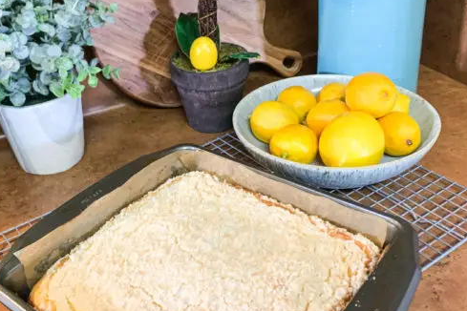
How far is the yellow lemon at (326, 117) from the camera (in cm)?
74.8
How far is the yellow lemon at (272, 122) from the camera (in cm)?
75.5
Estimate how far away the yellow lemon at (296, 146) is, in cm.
70.9
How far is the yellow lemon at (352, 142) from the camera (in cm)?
67.4
